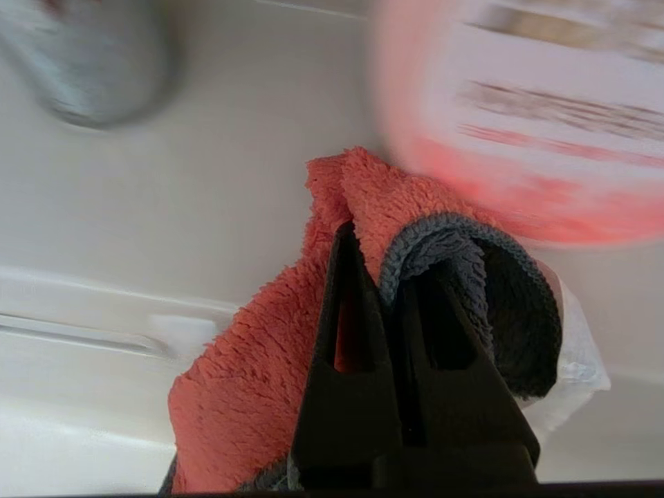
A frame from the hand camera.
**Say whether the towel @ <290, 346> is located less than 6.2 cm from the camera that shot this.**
Nope.

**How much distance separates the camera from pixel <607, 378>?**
Approx. 12.6 cm.

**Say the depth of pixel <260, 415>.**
Approx. 11.6 cm.

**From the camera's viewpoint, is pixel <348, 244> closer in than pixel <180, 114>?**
Yep.

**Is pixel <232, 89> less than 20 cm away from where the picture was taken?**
Yep.

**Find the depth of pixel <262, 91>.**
Approx. 14.9 cm.

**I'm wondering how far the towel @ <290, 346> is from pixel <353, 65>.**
Approx. 9.7 cm.

